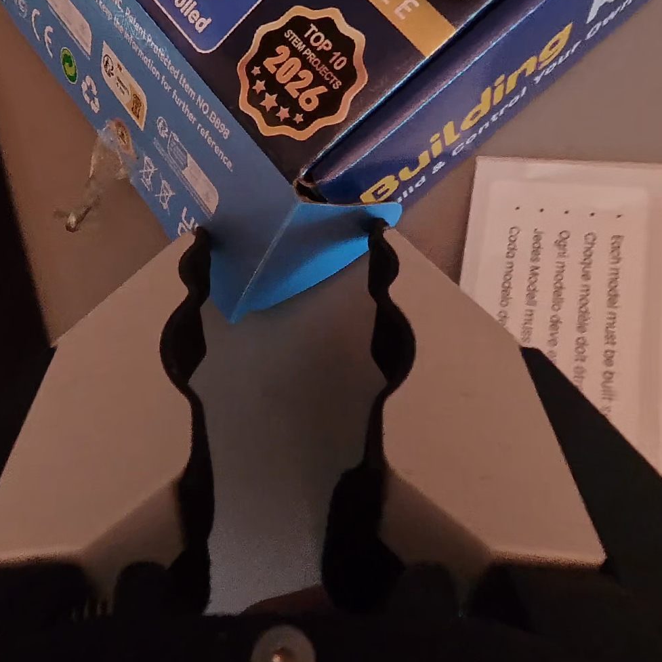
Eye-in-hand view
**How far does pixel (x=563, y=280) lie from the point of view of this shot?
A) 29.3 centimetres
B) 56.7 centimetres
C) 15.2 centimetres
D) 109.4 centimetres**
C)

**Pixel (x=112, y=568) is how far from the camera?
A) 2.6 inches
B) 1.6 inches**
A)

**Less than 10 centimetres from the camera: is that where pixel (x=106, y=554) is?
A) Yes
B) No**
A)

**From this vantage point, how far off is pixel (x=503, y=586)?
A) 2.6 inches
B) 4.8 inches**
A)

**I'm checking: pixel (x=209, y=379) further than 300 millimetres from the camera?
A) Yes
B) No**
B)

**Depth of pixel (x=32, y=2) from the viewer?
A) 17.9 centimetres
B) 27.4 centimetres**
A)

